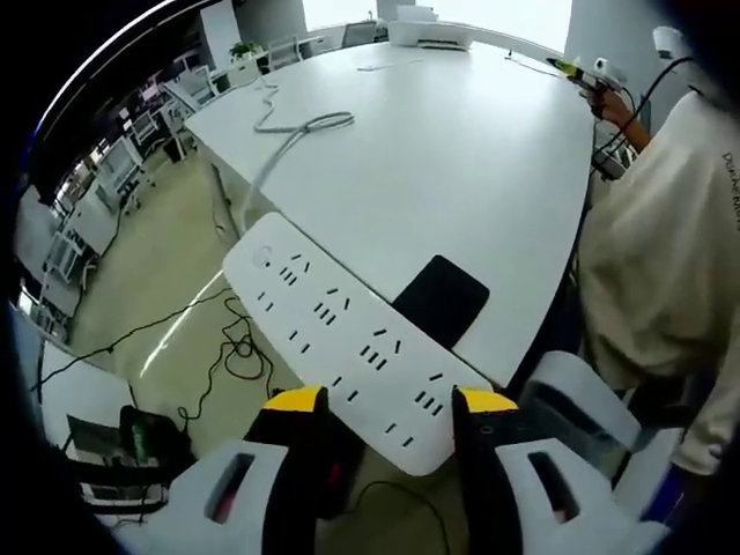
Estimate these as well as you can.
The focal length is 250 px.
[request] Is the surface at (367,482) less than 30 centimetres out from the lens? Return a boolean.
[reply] false
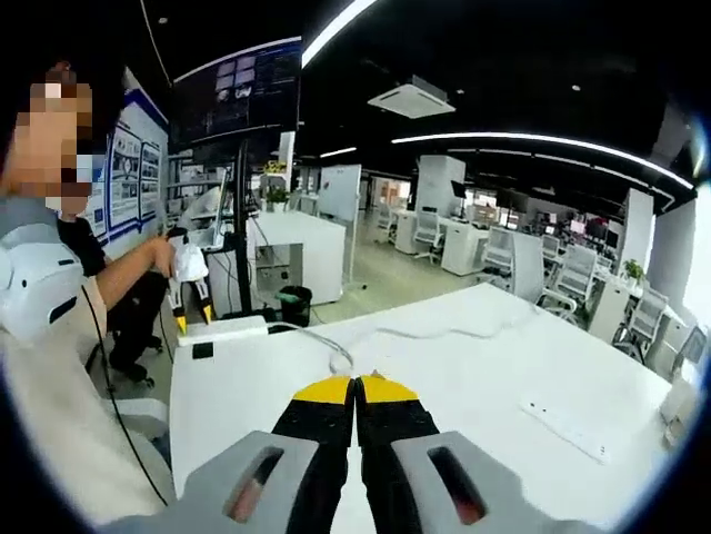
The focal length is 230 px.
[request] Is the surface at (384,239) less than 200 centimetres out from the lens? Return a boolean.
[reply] false
